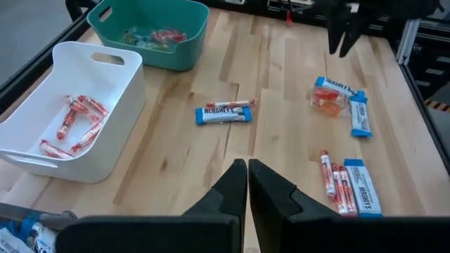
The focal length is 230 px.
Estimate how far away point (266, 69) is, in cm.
48.0
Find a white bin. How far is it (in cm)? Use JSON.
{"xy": [42, 105], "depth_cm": 32.9}
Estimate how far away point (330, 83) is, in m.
0.457
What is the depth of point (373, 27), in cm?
59.3
